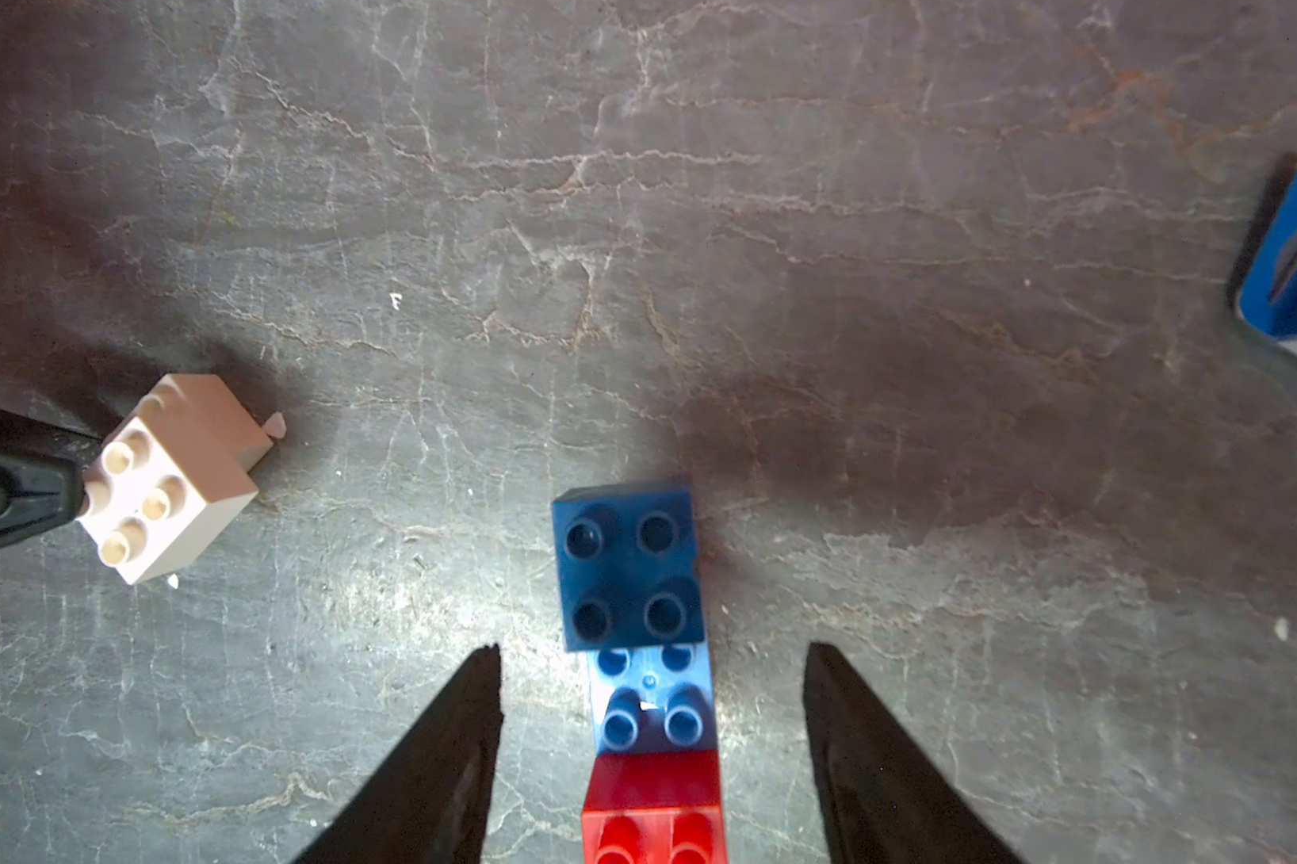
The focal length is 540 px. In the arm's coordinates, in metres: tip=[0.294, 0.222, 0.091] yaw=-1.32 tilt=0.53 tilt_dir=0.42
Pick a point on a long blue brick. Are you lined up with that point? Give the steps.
Long blue brick: at (650, 707)
Where the gripper would land: (658, 638)
Gap right in the picture ~ -0.003 m
Gap up in the picture ~ -0.023 m
Picture right, in the arm's axes = (cos(yaw), sin(yaw)) = (cos(-1.32), sin(-1.32)) = (0.248, -0.969)
Picture up, in the arm's axes = (-sin(yaw), cos(yaw)) = (0.969, 0.248)
Move = gap right * picture right + gap up * picture up = -0.003 * (0.248, -0.969) + (-0.023) * (0.969, 0.248) = (-0.023, -0.003) m
New position = tip + move = (0.294, 0.222) + (-0.023, -0.003) = (0.271, 0.219) m
Distance to move = sqrt((-0.023)**2 + (-0.003)**2) = 0.023 m
Lined up (within 0.02 m)? 0.023 >= 0.02, so no
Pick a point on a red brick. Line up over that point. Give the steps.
Red brick: at (650, 812)
Where the gripper would land: (658, 638)
Gap right in the picture ~ -0.001 m
Gap up in the picture ~ -0.037 m
Picture right, in the arm's axes = (cos(yaw), sin(yaw)) = (cos(-1.32), sin(-1.32)) = (0.248, -0.969)
Picture up, in the arm's axes = (-sin(yaw), cos(yaw)) = (0.969, 0.248)
Move = gap right * picture right + gap up * picture up = -0.001 * (0.248, -0.969) + (-0.037) * (0.969, 0.248) = (-0.036, -0.008) m
New position = tip + move = (0.294, 0.222) + (-0.036, -0.008) = (0.258, 0.214) m
Distance to move = sqrt((-0.036)**2 + (-0.008)**2) = 0.037 m
Lined up before the move (within 0.02 m)? 0.037 >= 0.02, so no
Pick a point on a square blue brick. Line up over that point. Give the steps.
Square blue brick: at (626, 564)
Where the gripper would land: (658, 638)
Gap right in the picture ~ -0.007 m
Gap up in the picture ~ 0.014 m
Picture right, in the arm's axes = (cos(yaw), sin(yaw)) = (cos(-1.32), sin(-1.32)) = (0.248, -0.969)
Picture up, in the arm's axes = (-sin(yaw), cos(yaw)) = (0.969, 0.248)
Move = gap right * picture right + gap up * picture up = -0.007 * (0.248, -0.969) + 0.014 * (0.969, 0.248) = (0.012, 0.010) m
New position = tip + move = (0.294, 0.222) + (0.012, 0.010) = (0.306, 0.232) m
Distance to move = sqrt(0.012**2 + 0.010**2) = 0.016 m
Lined up before the move (within 0.02 m)? 0.016 < 0.02, so yes
